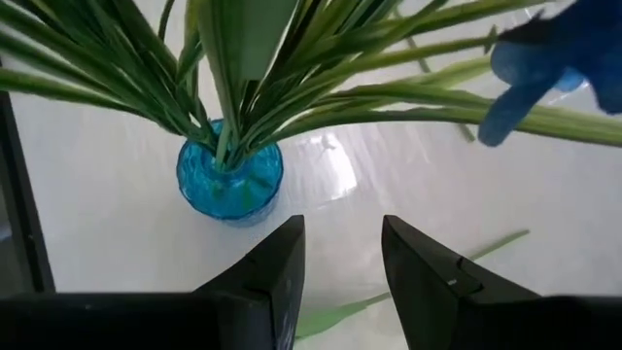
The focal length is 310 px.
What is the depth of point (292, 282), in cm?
7.5
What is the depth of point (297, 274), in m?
0.085
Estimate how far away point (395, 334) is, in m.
0.256
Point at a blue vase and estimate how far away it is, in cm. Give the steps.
Position in the image: (230, 180)
Edge pixels: (178, 179), (280, 182)
Size in the image = sqrt((280 - 178)^2 + (182 - 179)^2) = 102 px
True size ≈ 5.8 cm
Distance = focal length * true size / size in the image = 310 * 5.8 / 102 = 17.6 cm
